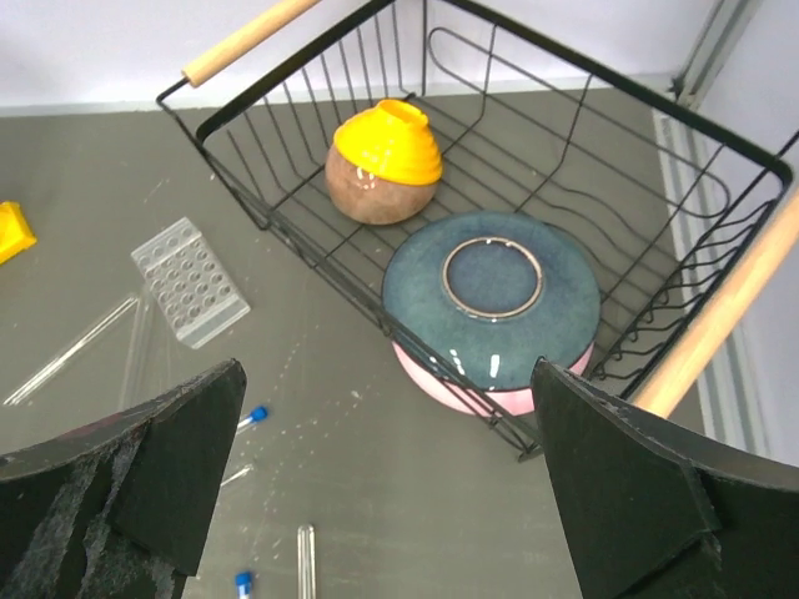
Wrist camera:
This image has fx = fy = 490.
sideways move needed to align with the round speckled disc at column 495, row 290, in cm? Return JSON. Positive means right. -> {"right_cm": 9.3}
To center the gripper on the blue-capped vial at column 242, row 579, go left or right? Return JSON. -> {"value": "left"}
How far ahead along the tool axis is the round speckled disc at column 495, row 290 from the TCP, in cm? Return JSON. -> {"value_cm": 22.1}
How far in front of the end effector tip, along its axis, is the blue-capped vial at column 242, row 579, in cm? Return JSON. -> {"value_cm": 0.9}
